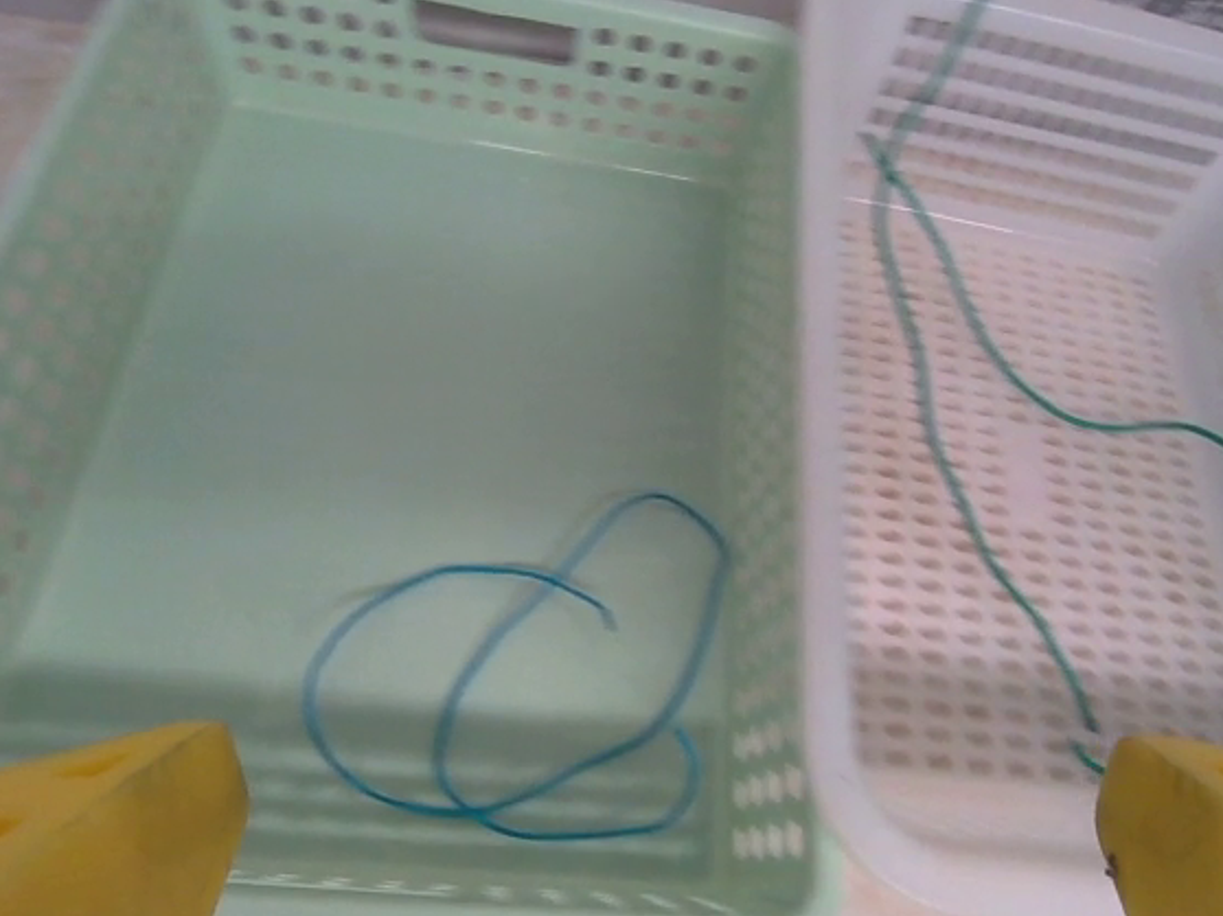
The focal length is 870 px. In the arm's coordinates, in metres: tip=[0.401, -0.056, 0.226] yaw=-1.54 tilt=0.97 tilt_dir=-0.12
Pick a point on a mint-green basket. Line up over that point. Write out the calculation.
Mint-green basket: pixel (110, 255)
Spot straight below the gripper: (526, 872)
Offset right in the picture ≈ -0.166 m
Offset up in the picture ≈ 0.193 m
Picture right, in the arm's axes = (cos(yaw), sin(yaw)) = (cos(-1.54), sin(-1.54)) = (0.031, -1.000)
Picture up, in the arm's axes = (-sin(yaw), cos(yaw)) = (1.000, 0.031)
Move = offset right × picture right + offset up × picture up = -0.166 × (0.031, -1.000) + 0.193 × (1.000, 0.031) = (0.188, 0.172) m
Goal = tip + move = (0.401, -0.056) + (0.188, 0.172) = (0.589, 0.116) m
Distance to move = √(0.188² + 0.172²) = 0.255 m
Lined up to begin with (within 0.02 m)? 0.255 ≥ 0.02, so no
